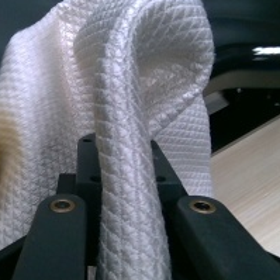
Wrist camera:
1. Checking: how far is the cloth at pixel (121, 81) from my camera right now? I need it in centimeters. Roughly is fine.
It's roughly 8 centimeters from the lens.
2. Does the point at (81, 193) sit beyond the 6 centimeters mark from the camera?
yep
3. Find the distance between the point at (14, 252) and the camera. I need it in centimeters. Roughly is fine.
Close to 7 centimeters.
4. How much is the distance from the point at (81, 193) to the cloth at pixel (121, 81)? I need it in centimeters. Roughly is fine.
Around 3 centimeters.
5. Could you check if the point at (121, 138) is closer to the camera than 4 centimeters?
nope
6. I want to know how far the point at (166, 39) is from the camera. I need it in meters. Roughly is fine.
Estimated at 0.10 meters.
